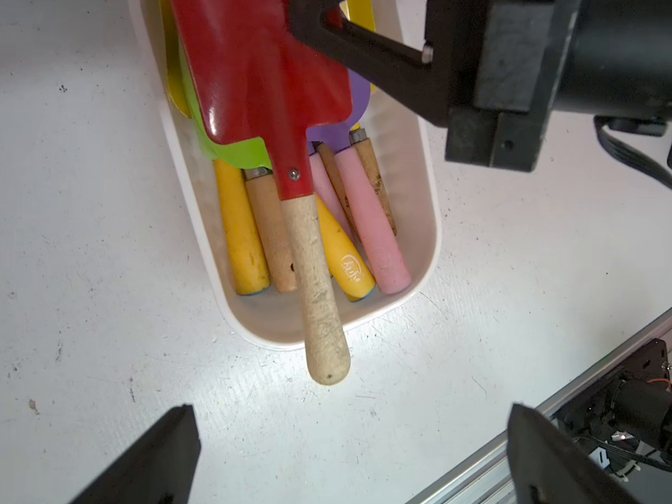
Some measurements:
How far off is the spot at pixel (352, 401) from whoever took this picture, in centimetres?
34.0
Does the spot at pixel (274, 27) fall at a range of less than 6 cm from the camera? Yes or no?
No.
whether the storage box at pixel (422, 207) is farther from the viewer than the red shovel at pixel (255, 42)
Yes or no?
Yes.
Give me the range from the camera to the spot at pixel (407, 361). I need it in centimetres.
35.6
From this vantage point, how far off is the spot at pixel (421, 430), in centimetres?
37.3
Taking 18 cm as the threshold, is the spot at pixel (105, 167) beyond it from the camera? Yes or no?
Yes.
